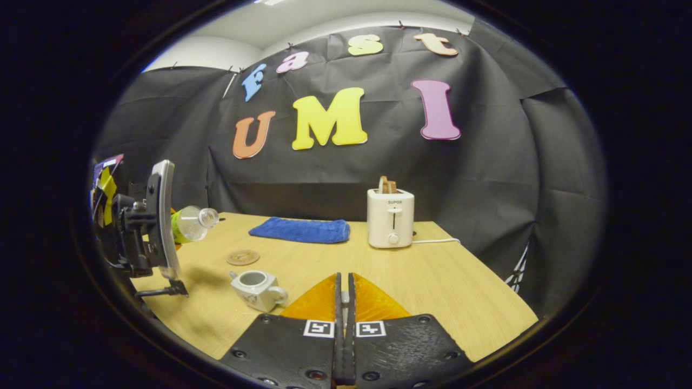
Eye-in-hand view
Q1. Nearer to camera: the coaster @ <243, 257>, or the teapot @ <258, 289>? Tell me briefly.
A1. Of the coaster @ <243, 257> and the teapot @ <258, 289>, the lower depth value goes to the teapot.

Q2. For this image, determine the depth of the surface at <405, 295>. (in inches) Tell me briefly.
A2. From the viewpoint of this photo, the surface at <405, 295> is 9.5 in away.

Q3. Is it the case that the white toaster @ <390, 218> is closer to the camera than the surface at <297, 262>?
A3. no

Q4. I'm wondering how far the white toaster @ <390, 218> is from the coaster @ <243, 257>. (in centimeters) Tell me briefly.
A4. Taking depth into account, the coaster @ <243, 257> and the white toaster @ <390, 218> are 40.6 cm apart.

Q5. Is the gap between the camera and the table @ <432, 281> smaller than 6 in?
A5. no

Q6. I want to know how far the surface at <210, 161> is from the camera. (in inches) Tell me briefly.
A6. The estimated depth of the surface at <210, 161> from the camera is 35.1 in.

